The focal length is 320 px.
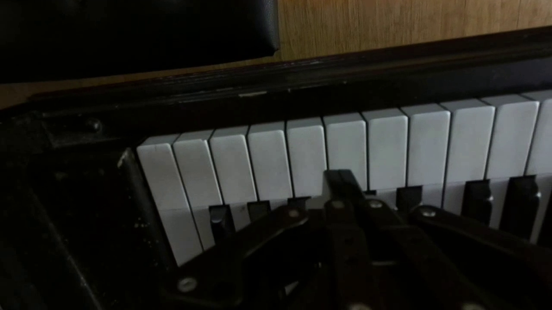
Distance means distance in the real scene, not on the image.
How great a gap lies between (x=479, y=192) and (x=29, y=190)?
0.910 feet

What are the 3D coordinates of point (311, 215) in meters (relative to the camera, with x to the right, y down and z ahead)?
(0.014, 0.024, 0.129)

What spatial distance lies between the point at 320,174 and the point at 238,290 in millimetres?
120

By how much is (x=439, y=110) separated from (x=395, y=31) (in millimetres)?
775

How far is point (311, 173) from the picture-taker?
19.8cm

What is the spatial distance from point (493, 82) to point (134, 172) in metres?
0.224

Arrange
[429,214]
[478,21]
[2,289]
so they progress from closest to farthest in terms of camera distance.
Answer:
[429,214] < [2,289] < [478,21]

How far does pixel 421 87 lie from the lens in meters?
0.191

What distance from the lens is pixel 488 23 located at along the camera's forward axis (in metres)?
0.841

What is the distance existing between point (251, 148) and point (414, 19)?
32.79 inches

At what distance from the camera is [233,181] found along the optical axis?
0.202 metres

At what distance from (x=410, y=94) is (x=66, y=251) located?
0.819 ft

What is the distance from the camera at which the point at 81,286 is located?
228 millimetres

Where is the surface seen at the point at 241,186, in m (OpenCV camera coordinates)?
(-0.023, 0.019, 0.203)

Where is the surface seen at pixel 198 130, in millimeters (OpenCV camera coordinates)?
(-52, -17, 207)

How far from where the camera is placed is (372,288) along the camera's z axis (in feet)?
0.245

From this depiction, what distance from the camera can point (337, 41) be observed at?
0.868 m

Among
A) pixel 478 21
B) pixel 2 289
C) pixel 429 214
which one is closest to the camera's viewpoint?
pixel 429 214

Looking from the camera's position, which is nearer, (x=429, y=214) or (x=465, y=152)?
(x=429, y=214)

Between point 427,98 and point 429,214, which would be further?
point 427,98

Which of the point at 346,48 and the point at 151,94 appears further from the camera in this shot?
the point at 346,48

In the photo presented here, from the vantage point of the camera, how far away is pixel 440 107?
185mm

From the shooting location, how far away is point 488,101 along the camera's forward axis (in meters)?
0.185
